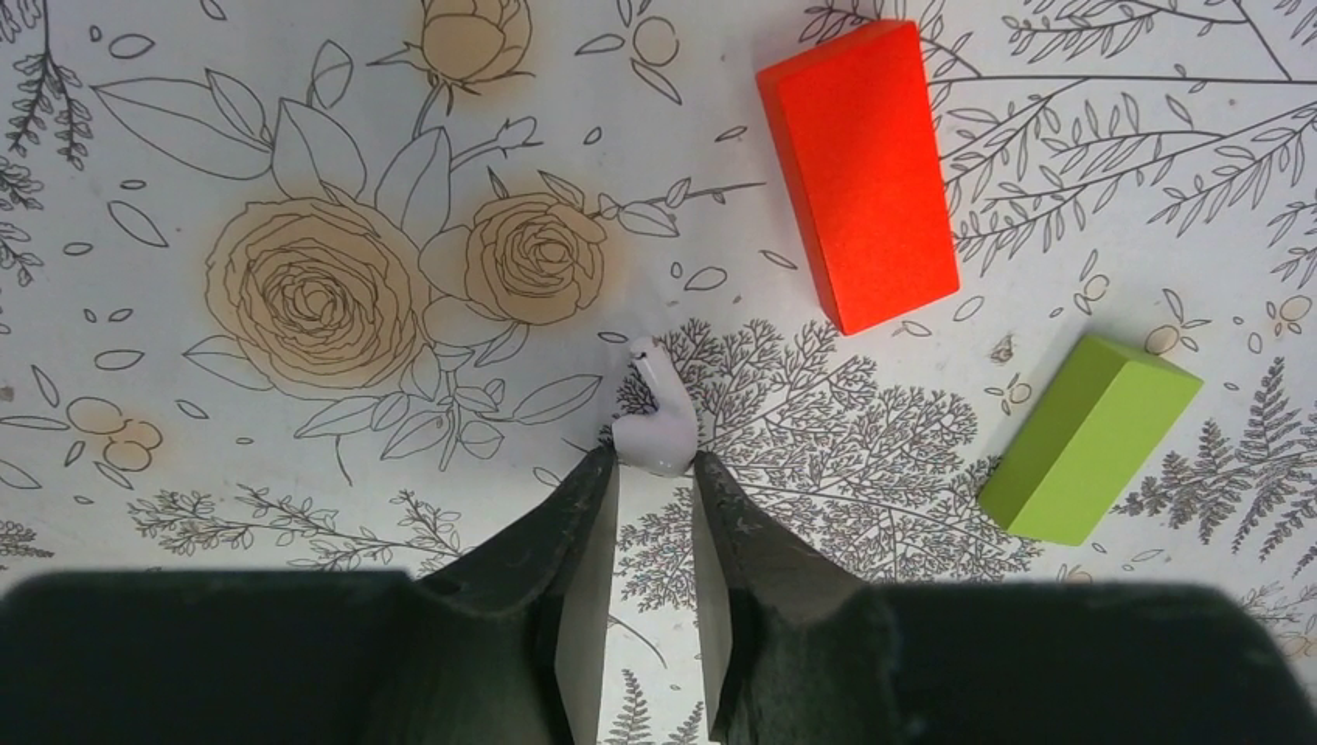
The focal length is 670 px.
To grasp the lime-green rectangular block at x=1117, y=396, the gripper must open about 29 mm.
The maximum extent of the lime-green rectangular block at x=1117, y=396 is roughly 51 mm.
Of the red rectangular block at x=844, y=93 and the lime-green rectangular block at x=1117, y=396, the lower depth value goes to the red rectangular block.
